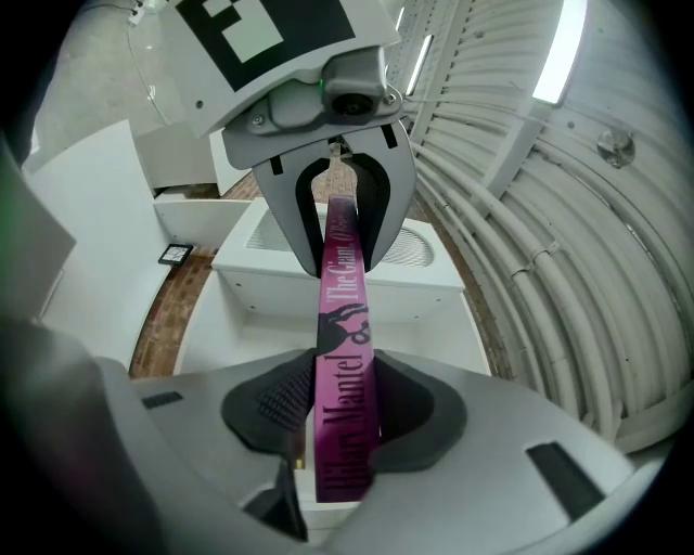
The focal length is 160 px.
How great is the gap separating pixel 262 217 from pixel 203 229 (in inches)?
14.36

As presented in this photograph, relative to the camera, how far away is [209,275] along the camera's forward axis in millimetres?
305

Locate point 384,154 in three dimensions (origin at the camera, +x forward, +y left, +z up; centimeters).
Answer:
(8.3, -2.2, 7.0)

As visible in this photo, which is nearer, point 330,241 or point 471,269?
point 330,241

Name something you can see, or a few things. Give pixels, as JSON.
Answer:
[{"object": "small marker card", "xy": [174, 255]}]

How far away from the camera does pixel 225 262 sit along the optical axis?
310 millimetres

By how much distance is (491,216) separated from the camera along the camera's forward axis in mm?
1134

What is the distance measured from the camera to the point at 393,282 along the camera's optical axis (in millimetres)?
375

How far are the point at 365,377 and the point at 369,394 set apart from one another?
0.010 metres

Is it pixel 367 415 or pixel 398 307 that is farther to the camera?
pixel 398 307

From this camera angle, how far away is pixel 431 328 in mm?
511

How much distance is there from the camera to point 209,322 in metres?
0.292

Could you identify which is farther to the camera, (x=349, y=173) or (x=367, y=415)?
(x=349, y=173)

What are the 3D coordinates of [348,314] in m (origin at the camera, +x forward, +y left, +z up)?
(0.114, -0.001, -0.029)

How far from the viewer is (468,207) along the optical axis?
1.016 m

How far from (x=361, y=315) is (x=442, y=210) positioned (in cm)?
161.0

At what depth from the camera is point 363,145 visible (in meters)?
0.080

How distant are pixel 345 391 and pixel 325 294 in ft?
0.219
